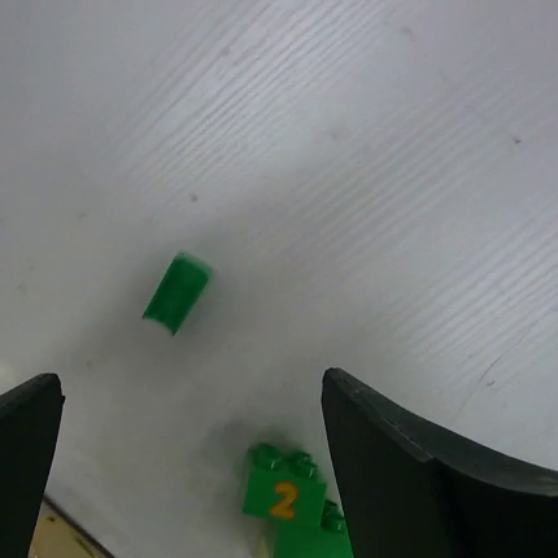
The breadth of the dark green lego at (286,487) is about 32 mm.
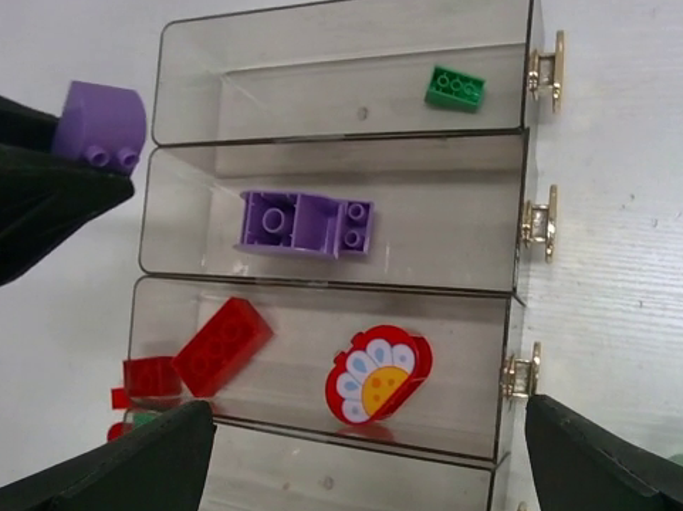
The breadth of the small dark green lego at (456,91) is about 21 mm.
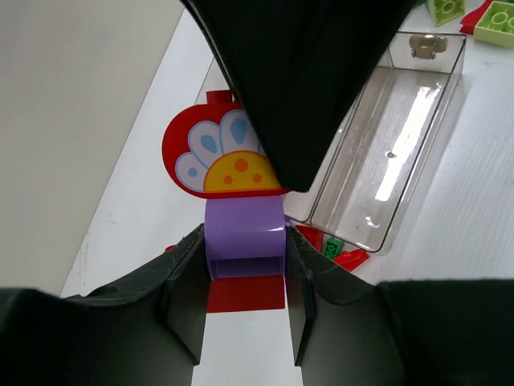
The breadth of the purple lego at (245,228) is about 31 mm.
